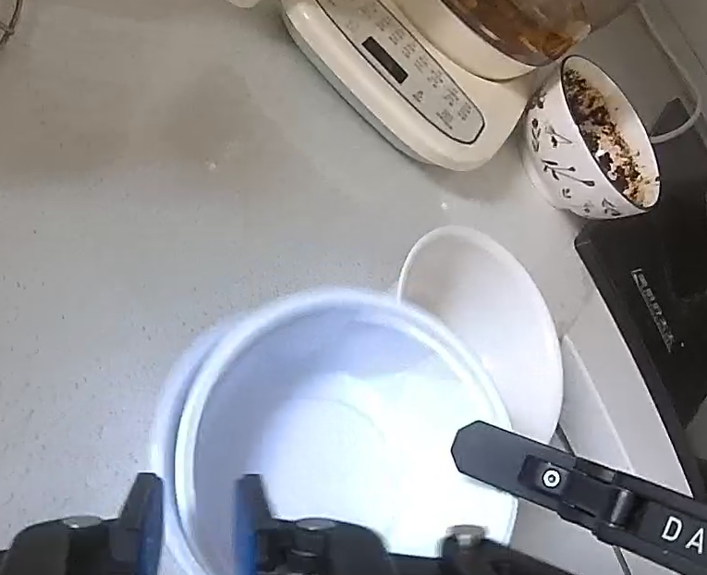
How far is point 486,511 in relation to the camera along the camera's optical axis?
8.86 inches

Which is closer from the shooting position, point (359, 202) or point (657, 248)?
point (359, 202)

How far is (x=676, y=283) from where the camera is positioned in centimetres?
58.7

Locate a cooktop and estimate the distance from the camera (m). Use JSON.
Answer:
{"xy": [644, 299], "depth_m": 0.531}

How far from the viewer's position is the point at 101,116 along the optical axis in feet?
0.963

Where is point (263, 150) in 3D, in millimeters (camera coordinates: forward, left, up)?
(345, 44, 70)

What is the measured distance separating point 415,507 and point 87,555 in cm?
14.9

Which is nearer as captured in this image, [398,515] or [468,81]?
[398,515]

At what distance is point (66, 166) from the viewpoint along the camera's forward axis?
0.901 feet

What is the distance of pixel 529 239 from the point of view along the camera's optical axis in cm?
46.7

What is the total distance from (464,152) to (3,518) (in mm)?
305

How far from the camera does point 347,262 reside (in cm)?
35.4

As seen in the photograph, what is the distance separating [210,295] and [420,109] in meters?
0.164

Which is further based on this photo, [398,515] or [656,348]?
[656,348]

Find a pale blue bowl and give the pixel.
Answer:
[343,433]

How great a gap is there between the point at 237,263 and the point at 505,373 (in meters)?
0.158

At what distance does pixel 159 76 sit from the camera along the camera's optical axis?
1.054 ft

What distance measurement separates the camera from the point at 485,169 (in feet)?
1.517

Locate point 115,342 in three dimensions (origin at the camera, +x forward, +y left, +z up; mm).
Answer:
(264, 94, -22)
